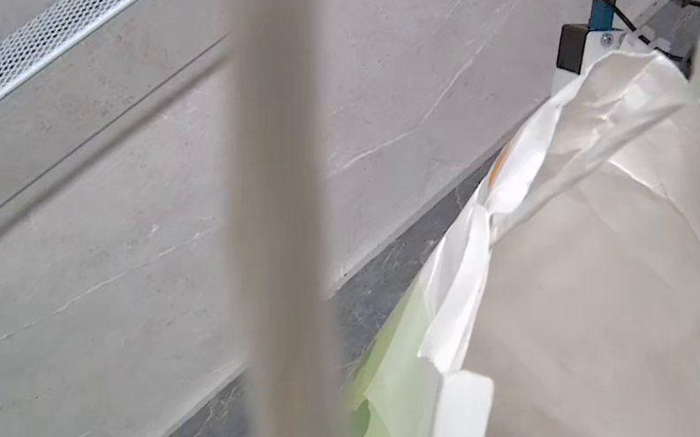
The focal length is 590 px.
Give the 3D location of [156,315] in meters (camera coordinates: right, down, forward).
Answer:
(-0.170, 0.085, 0.553)

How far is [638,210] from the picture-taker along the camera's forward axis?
16.1 cm

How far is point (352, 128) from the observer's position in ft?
1.913

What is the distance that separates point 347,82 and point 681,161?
448mm

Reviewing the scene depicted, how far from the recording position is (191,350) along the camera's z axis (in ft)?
1.887

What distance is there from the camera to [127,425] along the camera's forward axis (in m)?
0.567

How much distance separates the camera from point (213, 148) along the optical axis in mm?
537

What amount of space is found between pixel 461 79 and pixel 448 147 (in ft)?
0.215

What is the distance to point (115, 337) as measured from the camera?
0.544m

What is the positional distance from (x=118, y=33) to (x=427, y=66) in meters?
0.272

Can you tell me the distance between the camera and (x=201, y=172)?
53.7 centimetres

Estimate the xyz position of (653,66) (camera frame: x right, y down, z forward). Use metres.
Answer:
(0.070, -0.032, 0.134)

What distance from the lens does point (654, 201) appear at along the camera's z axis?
0.507ft

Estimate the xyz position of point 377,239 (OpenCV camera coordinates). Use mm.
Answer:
(32, 23, 609)

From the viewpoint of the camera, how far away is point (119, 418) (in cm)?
56.3
